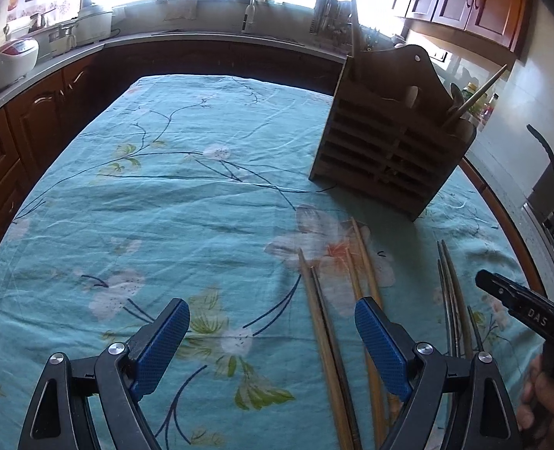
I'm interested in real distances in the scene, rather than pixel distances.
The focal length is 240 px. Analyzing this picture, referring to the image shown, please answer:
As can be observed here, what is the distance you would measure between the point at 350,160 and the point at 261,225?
114 millimetres

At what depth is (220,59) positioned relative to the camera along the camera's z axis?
0.946m

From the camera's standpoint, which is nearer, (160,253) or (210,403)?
(210,403)

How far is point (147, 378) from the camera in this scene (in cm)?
6.1

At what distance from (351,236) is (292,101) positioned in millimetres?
318

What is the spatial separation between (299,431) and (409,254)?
19.0 centimetres

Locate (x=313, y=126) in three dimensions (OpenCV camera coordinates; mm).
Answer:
(57, -155, 352)

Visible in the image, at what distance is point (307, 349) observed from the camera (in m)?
0.137

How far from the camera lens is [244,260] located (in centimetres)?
17.1

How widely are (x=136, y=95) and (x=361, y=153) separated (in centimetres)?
39.2

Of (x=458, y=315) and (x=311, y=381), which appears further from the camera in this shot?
(x=458, y=315)

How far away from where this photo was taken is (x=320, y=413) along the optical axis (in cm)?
10.9

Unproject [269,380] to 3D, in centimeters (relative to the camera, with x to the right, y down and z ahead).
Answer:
(-0.4, 9.1, 11.9)

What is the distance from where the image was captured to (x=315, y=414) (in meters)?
0.109

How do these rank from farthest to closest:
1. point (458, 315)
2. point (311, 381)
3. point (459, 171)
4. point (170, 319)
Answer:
1. point (459, 171)
2. point (458, 315)
3. point (311, 381)
4. point (170, 319)

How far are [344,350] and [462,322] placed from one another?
145mm

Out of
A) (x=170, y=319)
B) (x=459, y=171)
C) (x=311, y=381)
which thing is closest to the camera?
(x=170, y=319)

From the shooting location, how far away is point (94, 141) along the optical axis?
228 millimetres

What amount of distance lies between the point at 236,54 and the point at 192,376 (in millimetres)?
1244

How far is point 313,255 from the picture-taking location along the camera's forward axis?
18.8 centimetres

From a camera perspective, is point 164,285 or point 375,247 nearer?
point 164,285

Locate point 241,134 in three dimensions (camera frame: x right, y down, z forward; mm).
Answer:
(-45, -116, 290)

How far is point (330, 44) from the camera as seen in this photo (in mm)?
1182
